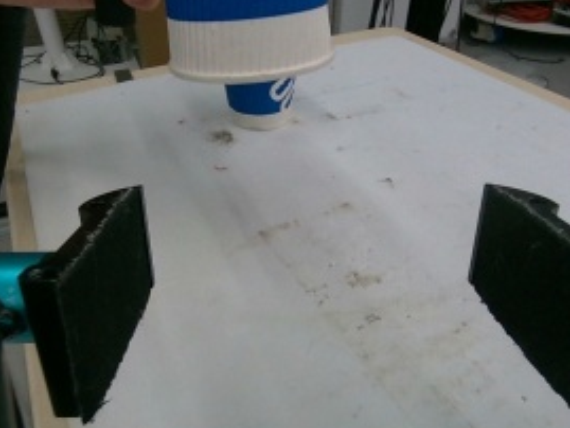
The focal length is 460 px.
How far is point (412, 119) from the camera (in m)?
0.452
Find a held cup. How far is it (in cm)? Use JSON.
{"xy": [251, 28], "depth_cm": 18.5}
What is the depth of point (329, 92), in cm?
50.3
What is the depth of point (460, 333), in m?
0.252
